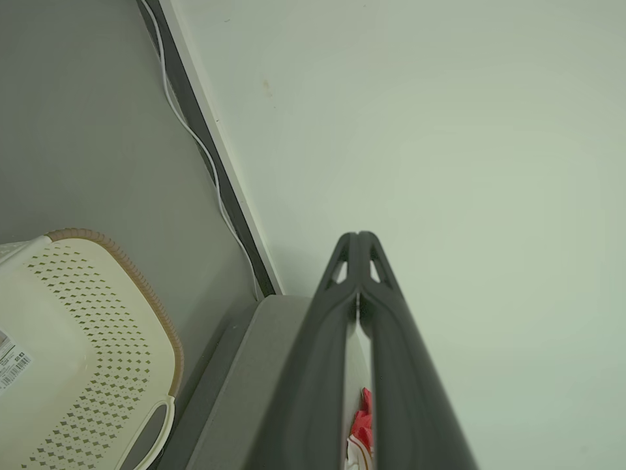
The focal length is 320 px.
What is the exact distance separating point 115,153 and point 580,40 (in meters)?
0.700

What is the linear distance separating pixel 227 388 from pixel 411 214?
48.2 centimetres

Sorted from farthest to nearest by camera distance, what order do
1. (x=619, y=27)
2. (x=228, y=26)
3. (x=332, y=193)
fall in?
(x=332, y=193), (x=228, y=26), (x=619, y=27)

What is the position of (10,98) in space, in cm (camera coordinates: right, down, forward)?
(-36.0, -16.3, 38.9)

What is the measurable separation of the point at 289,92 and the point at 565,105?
446 mm

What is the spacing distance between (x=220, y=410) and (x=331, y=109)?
0.544 metres

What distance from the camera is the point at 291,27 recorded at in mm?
483

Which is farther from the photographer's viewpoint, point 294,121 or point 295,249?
point 295,249

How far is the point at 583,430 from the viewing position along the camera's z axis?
2.717 feet

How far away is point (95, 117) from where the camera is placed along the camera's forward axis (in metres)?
0.491

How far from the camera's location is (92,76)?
19.03 inches

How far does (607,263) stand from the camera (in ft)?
1.953

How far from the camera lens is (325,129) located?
0.587 m

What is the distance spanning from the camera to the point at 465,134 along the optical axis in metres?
0.518

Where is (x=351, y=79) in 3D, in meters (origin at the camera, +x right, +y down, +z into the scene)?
(0.064, -0.257, 0.515)

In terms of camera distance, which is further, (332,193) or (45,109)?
(332,193)

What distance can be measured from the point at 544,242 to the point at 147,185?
0.777 meters

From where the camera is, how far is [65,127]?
17.75 inches

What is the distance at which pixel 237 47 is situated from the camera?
52.4 cm

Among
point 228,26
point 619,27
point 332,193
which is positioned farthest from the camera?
point 332,193

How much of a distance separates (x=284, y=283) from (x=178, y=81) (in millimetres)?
570

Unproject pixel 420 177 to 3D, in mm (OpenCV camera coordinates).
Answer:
(209, -113, 600)
